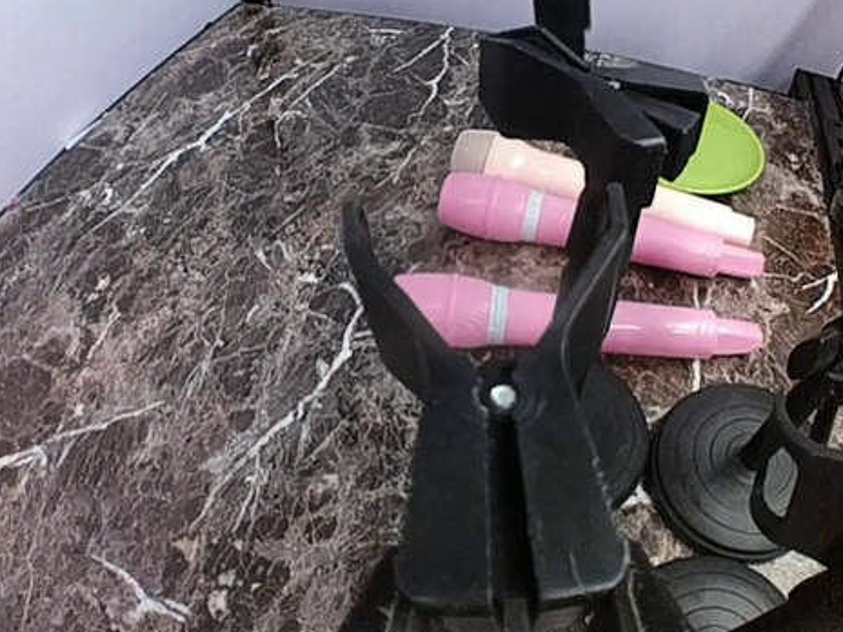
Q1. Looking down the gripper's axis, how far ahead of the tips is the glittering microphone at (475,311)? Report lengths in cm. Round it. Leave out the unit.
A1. 25

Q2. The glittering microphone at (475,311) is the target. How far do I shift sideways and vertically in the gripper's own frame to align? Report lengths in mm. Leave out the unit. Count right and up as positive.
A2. -18, -96

